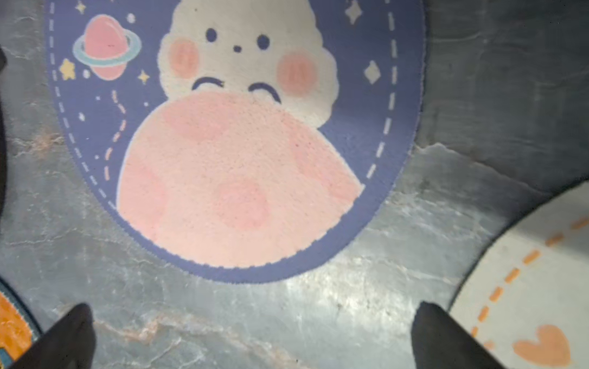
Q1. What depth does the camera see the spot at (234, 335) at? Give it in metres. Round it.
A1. It's roughly 0.18 m from the lens.

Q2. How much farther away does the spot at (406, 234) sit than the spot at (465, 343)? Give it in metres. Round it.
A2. It's 0.04 m farther away.

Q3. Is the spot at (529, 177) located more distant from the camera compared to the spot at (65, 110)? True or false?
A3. False.

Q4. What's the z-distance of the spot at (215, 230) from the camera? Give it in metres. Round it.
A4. Estimated at 0.16 m.

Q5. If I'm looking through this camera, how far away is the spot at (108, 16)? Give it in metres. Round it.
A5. Close to 0.14 m.

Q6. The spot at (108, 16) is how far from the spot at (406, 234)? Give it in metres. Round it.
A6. Approximately 0.15 m.

